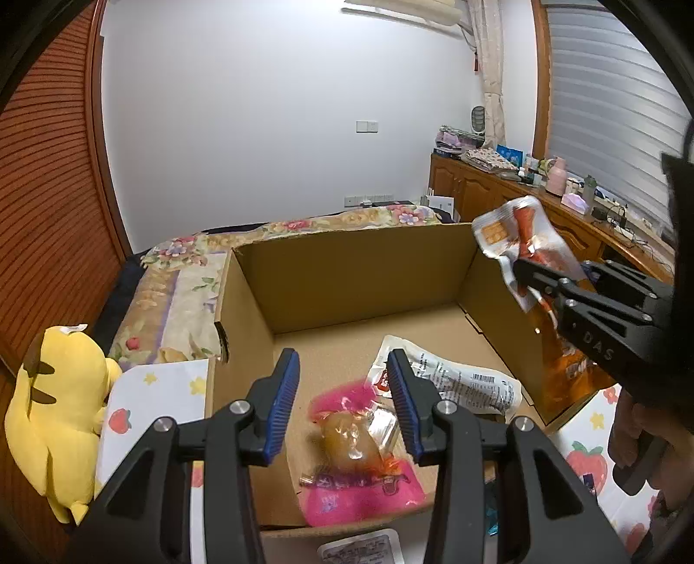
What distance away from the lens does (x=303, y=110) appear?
1525 millimetres

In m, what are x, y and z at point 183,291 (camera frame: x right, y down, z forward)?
(-0.540, 0.013, 0.777)

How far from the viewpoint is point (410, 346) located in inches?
11.57

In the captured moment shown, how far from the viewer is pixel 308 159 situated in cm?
175.3

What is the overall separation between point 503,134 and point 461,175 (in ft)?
1.718

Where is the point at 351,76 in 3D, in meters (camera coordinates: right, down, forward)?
(0.042, -1.482, 1.444)

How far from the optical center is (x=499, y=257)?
0.583 feet

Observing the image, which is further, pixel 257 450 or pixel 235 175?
pixel 235 175

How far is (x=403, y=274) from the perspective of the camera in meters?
0.312

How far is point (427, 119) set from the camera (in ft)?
5.810

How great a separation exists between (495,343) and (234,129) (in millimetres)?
1876

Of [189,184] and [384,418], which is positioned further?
[189,184]

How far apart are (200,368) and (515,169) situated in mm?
1925

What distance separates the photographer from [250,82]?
1.287 m

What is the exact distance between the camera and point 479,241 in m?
0.189

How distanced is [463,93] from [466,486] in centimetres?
255.2

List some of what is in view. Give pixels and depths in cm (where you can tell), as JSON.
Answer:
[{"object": "pink-wrapped snack", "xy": [360, 456]}, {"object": "white printed pouch", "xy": [451, 382], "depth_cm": 24.5}]

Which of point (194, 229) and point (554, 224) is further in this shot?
point (194, 229)
